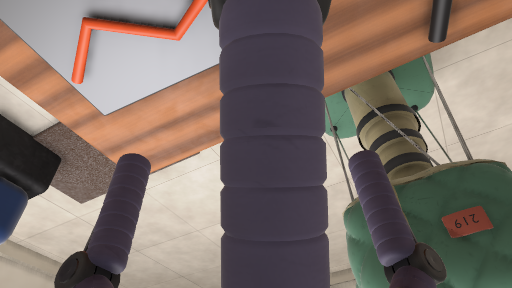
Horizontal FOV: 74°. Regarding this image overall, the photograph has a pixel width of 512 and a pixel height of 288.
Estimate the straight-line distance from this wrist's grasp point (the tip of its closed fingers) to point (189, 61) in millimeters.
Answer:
268

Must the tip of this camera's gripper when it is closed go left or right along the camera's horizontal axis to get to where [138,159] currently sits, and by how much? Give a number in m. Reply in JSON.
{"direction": "left", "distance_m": 0.047}

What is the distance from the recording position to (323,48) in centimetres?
38.7

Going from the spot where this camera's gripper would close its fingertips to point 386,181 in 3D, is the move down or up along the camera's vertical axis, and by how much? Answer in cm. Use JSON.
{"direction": "down", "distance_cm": 2.9}

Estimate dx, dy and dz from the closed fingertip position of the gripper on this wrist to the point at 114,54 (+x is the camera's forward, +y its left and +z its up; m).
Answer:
(0.237, 0.151, 0.083)

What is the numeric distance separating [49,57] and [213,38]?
178mm

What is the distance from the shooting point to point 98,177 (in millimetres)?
1719

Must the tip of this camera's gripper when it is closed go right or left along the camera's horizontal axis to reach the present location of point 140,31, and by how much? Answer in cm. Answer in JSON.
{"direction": "left", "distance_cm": 11.2}

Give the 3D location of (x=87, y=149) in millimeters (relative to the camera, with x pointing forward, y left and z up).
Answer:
(1573, 778, -25)

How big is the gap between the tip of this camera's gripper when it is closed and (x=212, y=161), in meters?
1.59

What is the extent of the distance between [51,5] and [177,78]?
0.14 metres

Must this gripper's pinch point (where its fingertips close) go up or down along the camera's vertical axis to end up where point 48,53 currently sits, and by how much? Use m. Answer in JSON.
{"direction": "up", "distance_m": 0.083}

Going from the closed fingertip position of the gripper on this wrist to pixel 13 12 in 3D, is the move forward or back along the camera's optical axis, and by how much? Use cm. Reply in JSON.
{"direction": "forward", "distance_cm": 20.0}

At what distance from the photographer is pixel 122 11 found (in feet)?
1.09

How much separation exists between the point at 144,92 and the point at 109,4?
106 millimetres

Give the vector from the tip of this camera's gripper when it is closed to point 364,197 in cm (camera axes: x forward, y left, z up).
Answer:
(0.4, -4.5, -3.5)

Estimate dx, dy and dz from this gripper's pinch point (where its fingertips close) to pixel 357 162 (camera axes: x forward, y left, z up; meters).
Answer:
(0.015, -0.045, -0.022)

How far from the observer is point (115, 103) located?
0.41 metres

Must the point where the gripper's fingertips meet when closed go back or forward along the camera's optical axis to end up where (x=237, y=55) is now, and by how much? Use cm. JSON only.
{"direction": "back", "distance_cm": 9.0}

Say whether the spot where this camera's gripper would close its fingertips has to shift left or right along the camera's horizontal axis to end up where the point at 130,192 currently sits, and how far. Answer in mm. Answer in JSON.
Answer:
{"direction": "left", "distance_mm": 46}
